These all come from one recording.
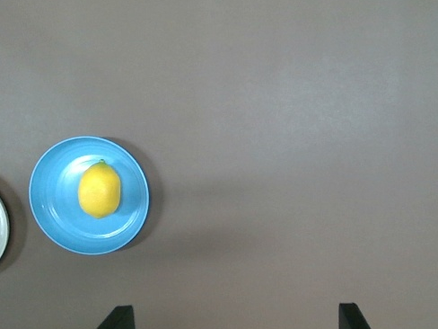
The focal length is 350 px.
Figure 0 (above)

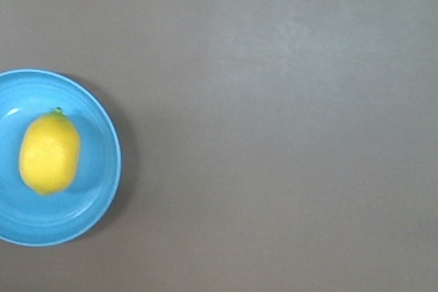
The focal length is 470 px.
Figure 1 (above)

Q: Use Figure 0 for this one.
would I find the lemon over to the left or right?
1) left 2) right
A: 1) left
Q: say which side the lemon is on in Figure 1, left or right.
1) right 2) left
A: 2) left
